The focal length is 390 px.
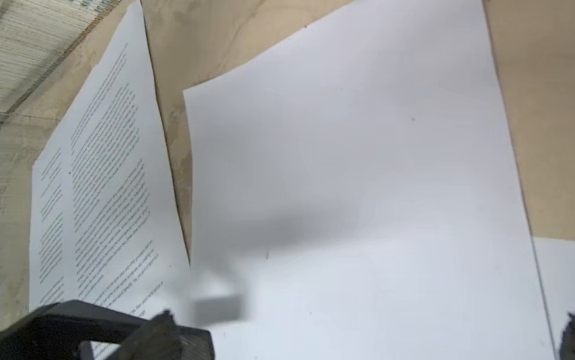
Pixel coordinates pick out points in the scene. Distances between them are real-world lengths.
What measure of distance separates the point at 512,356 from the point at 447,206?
0.050m

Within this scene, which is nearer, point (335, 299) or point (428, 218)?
point (428, 218)

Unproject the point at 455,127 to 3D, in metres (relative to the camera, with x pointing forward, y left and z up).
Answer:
(0.143, -0.065, 0.019)

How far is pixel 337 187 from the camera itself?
0.619 ft

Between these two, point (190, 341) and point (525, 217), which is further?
point (190, 341)

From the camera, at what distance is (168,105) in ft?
1.064

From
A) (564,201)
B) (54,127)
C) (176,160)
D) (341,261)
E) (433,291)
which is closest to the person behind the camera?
(564,201)

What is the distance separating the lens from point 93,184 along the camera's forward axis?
1.398ft

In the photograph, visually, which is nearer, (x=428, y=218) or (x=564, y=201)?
(x=564, y=201)

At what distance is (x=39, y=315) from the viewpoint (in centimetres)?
22.8

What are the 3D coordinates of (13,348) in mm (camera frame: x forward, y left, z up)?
(218, 117, -67)

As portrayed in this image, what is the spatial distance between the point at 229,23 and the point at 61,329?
179 mm

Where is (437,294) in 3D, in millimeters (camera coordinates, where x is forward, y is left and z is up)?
(149, -58, -40)

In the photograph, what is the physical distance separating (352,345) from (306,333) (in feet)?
0.093

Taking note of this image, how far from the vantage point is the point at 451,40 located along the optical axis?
145mm

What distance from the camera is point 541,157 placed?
0.119 metres

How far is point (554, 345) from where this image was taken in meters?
0.118

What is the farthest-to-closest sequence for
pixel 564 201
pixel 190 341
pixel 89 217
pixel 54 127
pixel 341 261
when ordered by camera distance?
pixel 54 127 → pixel 89 217 → pixel 190 341 → pixel 341 261 → pixel 564 201

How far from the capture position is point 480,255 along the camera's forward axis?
0.446ft

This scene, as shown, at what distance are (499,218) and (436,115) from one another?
44 millimetres

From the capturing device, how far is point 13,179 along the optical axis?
0.669m

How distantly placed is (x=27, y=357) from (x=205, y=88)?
0.159m
